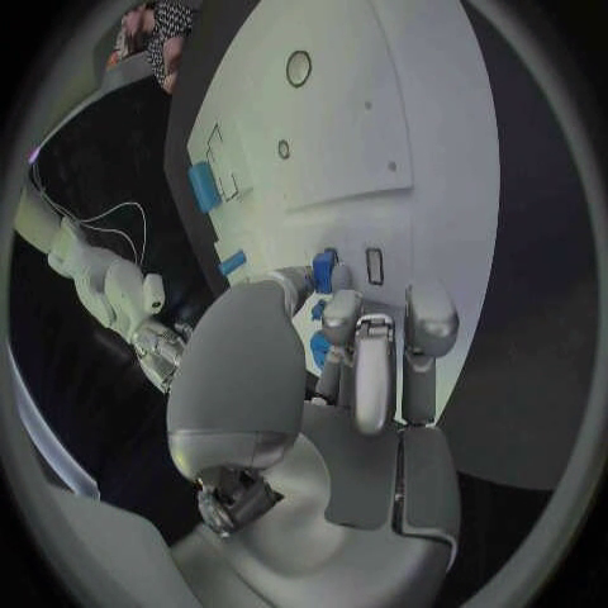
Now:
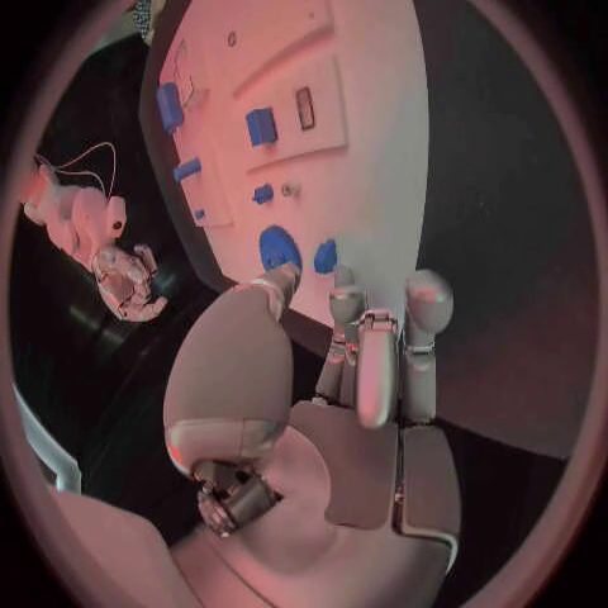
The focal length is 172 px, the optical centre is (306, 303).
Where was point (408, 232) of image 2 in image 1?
[450, 366]
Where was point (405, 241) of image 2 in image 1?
[447, 371]
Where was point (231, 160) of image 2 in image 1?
hidden
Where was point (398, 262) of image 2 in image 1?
[439, 382]
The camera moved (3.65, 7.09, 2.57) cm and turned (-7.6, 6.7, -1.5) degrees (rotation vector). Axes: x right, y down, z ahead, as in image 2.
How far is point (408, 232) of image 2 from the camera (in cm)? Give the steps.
Same point in image 1: (450, 366)
Lens distortion: too large to triangulate
Depth ≈ 10.6 cm
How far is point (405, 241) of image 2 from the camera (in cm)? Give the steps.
Same point in image 1: (447, 371)
Lens distortion: too large to triangulate
Depth ≈ 11.1 cm
